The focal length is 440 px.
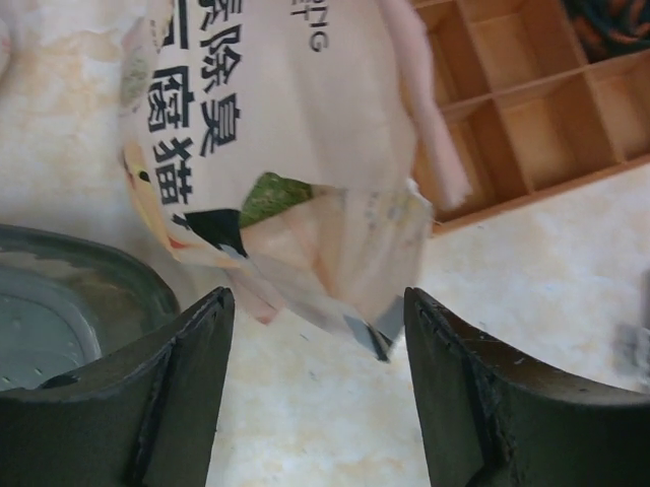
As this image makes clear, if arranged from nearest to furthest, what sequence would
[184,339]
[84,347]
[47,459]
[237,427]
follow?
[47,459] < [184,339] < [84,347] < [237,427]

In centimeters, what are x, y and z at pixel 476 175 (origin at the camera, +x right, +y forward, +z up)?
(12.9, 37.5, 5.8)

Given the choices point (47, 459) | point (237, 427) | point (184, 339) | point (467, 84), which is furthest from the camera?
point (467, 84)

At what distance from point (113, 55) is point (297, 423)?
325mm

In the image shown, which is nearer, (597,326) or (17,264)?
(17,264)

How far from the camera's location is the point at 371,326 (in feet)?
0.671

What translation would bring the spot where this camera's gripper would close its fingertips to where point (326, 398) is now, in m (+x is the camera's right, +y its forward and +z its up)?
(0.003, 0.188, -0.100)

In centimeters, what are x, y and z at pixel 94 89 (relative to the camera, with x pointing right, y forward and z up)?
(-18.2, 34.2, 12.2)

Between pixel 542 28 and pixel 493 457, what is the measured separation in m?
0.410

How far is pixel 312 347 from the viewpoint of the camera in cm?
34.0

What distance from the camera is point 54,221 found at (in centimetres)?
32.5

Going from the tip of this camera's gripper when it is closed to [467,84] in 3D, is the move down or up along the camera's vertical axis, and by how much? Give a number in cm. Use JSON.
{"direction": "up", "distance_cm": 15.0}

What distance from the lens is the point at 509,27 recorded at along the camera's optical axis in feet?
1.304

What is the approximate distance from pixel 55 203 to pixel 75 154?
0.133ft

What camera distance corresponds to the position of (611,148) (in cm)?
34.6

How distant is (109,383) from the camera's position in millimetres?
72

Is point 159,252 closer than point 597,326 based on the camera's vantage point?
Yes

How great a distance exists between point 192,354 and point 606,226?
1.331 feet

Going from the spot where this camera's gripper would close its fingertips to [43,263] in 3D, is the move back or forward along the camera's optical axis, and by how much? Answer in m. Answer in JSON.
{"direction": "forward", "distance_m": 0.086}

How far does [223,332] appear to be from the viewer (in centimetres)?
13.5

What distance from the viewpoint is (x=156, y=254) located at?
1.090 feet

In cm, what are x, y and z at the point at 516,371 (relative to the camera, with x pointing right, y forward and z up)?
(3.5, 8.0, -2.4)

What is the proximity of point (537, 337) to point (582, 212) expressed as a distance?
11.9 cm

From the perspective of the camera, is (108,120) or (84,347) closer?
(84,347)

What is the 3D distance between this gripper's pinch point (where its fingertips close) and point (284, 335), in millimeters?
198

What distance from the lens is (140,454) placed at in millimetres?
72
